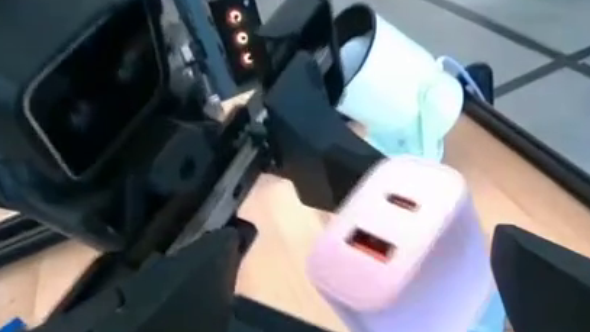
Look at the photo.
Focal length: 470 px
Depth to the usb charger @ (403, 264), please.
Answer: 0.099 m
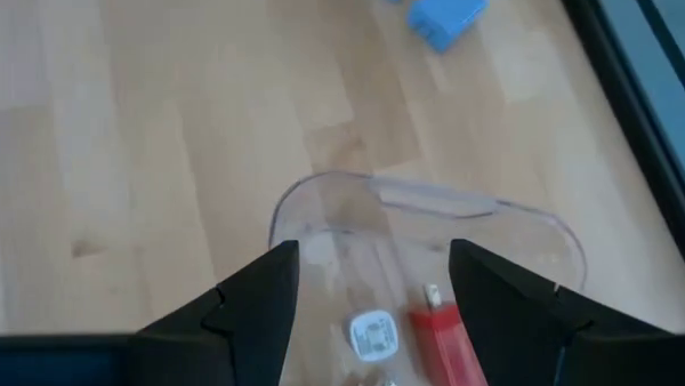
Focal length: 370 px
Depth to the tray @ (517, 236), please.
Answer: 0.307 m
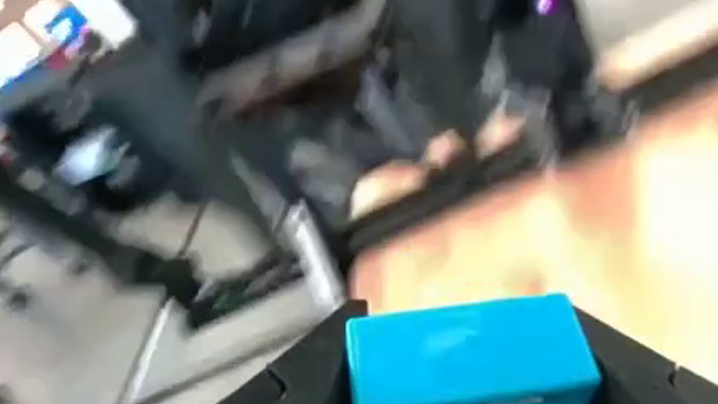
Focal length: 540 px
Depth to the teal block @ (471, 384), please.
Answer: 0.072 m
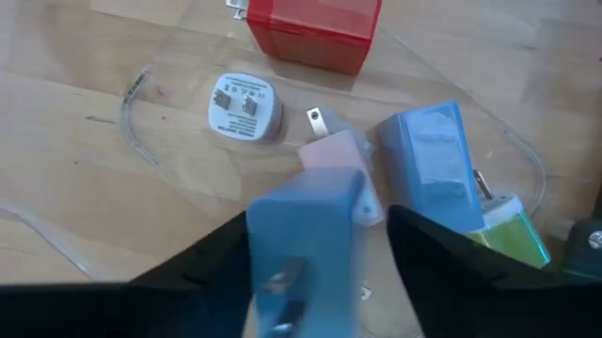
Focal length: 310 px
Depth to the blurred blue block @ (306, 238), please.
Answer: 0.078 m
